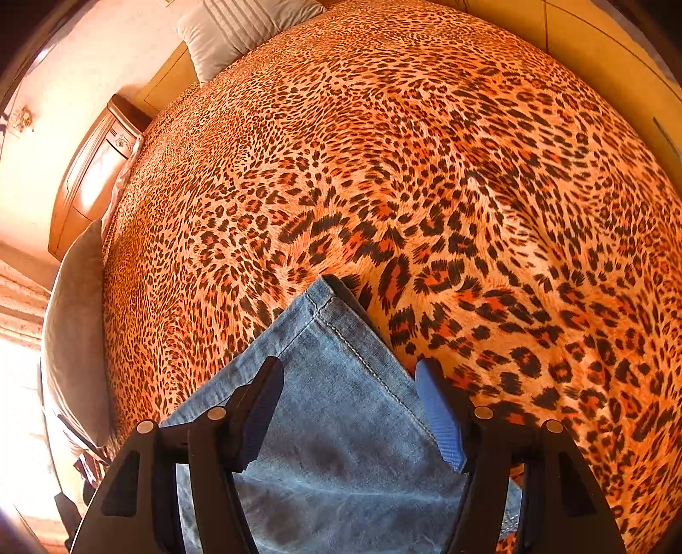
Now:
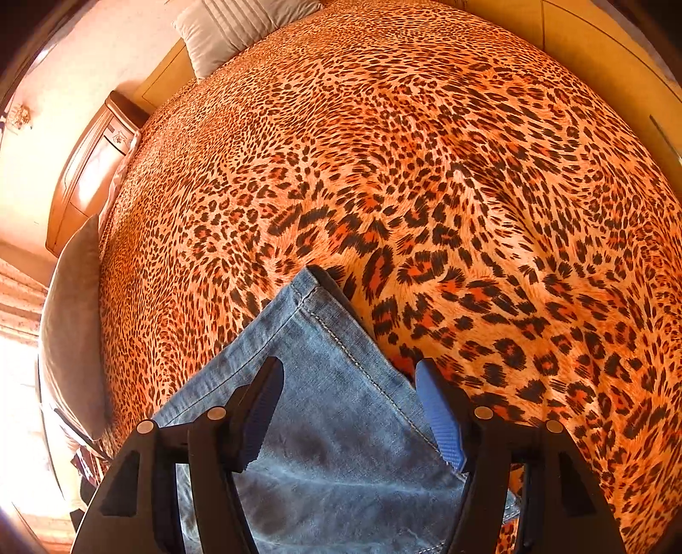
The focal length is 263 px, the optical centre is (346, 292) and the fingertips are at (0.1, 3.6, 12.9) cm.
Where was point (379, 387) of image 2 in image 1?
[397, 397]
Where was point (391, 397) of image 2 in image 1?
[409, 408]
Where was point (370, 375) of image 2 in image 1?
[388, 386]
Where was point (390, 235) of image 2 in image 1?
[406, 243]
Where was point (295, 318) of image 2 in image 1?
[310, 329]
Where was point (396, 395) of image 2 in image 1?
[414, 405]
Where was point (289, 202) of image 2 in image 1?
[300, 209]
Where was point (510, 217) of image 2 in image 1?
[524, 226]
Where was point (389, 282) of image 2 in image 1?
[406, 292]
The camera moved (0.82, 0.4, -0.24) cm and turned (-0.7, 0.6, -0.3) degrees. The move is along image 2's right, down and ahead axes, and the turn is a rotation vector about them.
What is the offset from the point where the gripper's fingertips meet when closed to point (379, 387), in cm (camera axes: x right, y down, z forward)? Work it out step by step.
Same point in image 1: (397, 397)
Lens distortion: too large to triangulate
Depth ≈ 13.6 cm
Right of the camera ≈ 1.8 cm
Down from the camera ≈ 5.1 cm
From the fingertips = (right, down, depth) − fingertips = (1.8, 5.1, 13.6) − (0.1, 3.6, 12.9) = (1.7, 1.5, 0.7) cm
Would closing now pinch that exact spot? maybe
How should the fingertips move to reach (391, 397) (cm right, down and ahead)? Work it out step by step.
Same point in image 1: (409, 408)
Lens distortion: too large to triangulate
Depth ≈ 13.3 cm
Right of the camera ≈ 2.4 cm
Down from the camera ≈ 5.7 cm
From the fingertips = (right, down, depth) − fingertips = (2.4, 5.7, 13.3) − (0.1, 3.6, 12.9) = (2.3, 2.1, 0.4) cm
Would closing now pinch that exact spot? no
